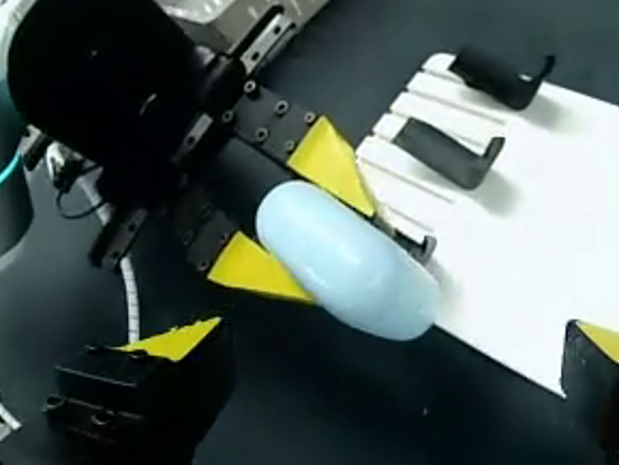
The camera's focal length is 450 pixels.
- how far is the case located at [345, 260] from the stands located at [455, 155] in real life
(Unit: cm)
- 14.1 cm
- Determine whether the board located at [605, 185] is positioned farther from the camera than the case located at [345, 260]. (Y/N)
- Y
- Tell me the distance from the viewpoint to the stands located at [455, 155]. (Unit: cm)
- 22.1 cm
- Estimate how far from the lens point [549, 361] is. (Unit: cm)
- 18.1 cm
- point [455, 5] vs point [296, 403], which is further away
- Point [455, 5]
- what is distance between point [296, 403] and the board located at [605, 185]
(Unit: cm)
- 20.7 cm
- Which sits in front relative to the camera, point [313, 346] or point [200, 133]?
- Point [200, 133]
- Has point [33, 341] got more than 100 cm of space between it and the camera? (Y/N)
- N
